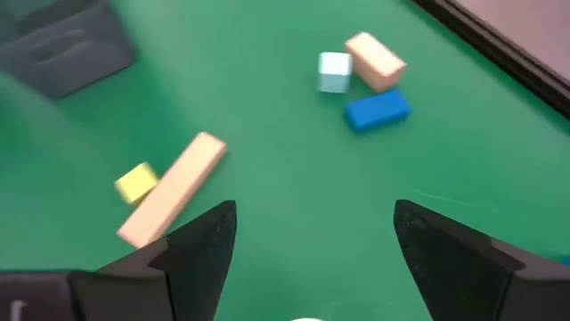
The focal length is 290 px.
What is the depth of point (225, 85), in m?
0.330
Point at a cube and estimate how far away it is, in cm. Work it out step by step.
Location: (335, 61)
Endpoints: (335, 53), (335, 92)
Size in pixels = 92 - 53 = 39 px
Real size ~ 4.0 cm
Distance from the camera = focal length * real size / size in pixels = 290 * 4.0 / 39 = 29.7 cm
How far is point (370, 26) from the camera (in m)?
0.358
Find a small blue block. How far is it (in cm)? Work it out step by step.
Location: (380, 110)
Endpoints: (348, 119), (405, 101)
Size in pixels = sqrt((405 - 348)**2 + (119 - 101)**2) = 60 px
Real size ~ 6.2 cm
Distance from the camera = focal length * real size / size in pixels = 290 * 6.2 / 60 = 30.0 cm
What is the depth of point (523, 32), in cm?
33.9
